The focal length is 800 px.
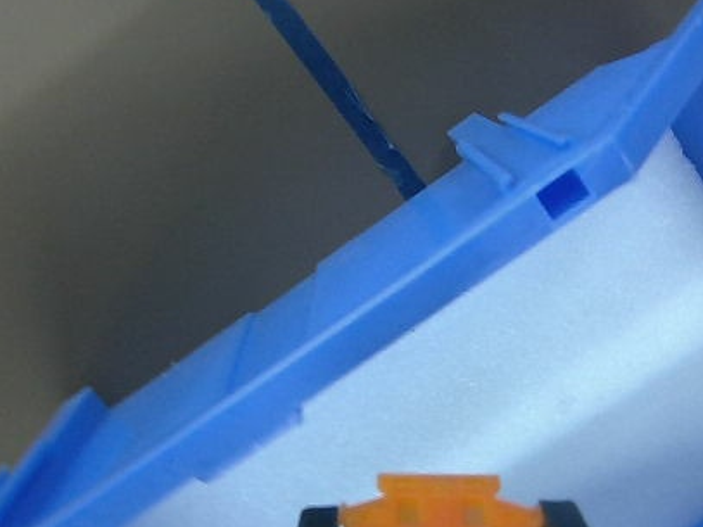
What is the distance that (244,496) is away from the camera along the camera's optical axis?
1.053 ft

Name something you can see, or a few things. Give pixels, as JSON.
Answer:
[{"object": "blue bin", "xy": [341, 308]}]

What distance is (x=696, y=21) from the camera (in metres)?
0.193

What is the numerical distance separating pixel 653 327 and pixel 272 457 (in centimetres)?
15.7

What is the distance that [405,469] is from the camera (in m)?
0.317

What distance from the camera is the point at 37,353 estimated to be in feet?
1.077

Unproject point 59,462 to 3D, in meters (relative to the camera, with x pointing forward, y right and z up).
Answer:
(0.280, -0.101, -0.069)

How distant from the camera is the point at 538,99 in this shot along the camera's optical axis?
30.6 centimetres

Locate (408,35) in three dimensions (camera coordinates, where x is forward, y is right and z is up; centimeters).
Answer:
(30.1, 2.2, 8.6)

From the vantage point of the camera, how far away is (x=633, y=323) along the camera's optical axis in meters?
0.305

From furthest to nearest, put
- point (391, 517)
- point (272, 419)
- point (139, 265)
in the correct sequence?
point (139, 265) → point (272, 419) → point (391, 517)

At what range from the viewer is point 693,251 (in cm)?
29.9

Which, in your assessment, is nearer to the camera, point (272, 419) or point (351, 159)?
point (272, 419)

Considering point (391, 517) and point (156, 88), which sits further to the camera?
point (156, 88)

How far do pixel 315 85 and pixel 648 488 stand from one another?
209mm

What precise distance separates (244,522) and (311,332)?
0.162 m

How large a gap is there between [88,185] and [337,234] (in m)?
0.098

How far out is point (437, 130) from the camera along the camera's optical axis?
30.9 cm
